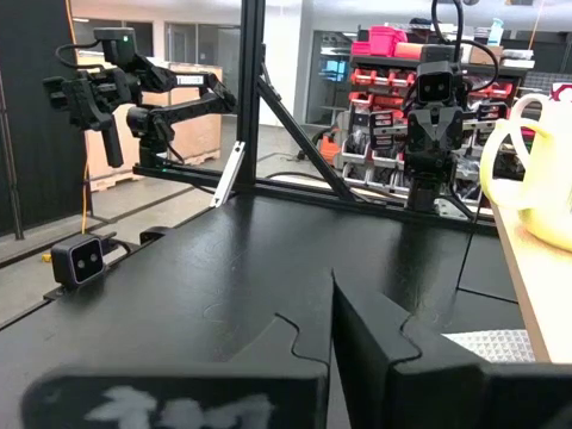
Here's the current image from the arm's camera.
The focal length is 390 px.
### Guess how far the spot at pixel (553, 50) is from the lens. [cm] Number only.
310.4

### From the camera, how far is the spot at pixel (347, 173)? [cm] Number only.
225.8

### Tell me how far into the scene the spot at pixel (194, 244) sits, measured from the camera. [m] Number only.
0.547

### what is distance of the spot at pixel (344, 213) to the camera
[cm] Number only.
71.4

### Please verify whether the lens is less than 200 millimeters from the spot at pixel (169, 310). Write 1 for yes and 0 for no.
0

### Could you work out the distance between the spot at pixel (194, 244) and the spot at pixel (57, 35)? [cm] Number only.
233.0

